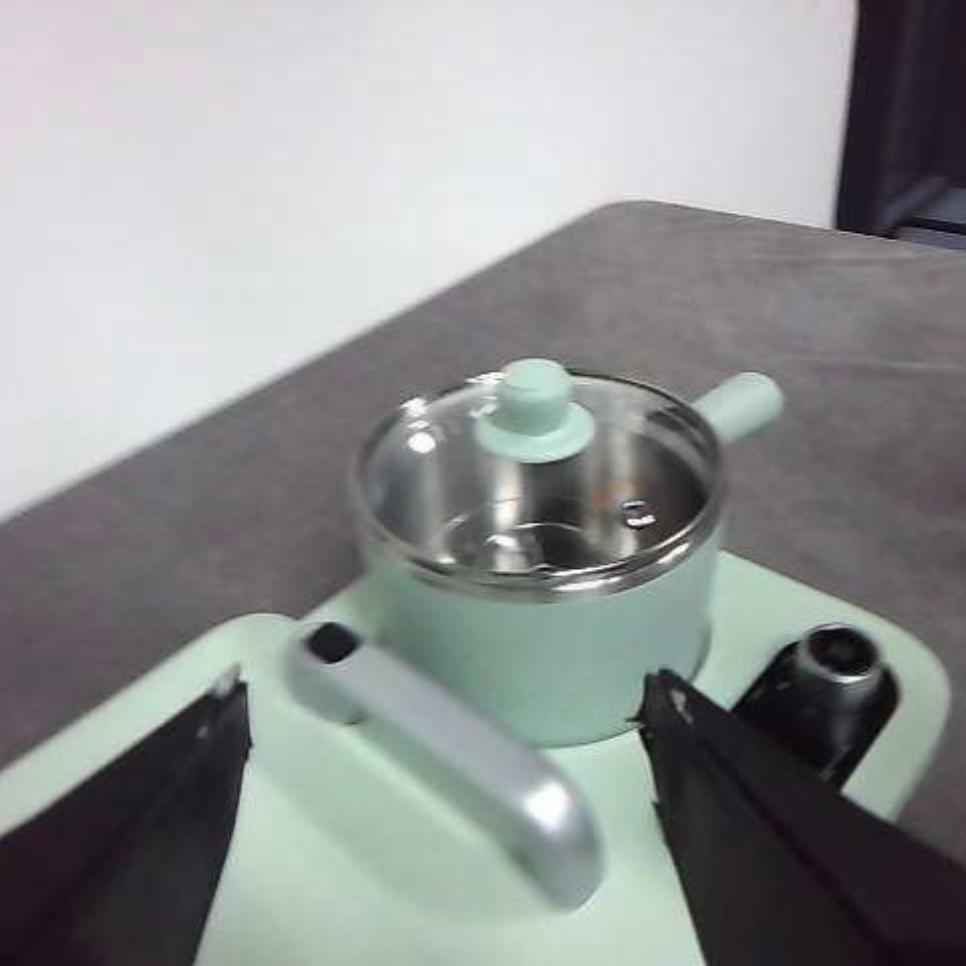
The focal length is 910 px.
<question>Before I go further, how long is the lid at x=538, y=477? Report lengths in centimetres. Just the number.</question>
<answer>15</answer>
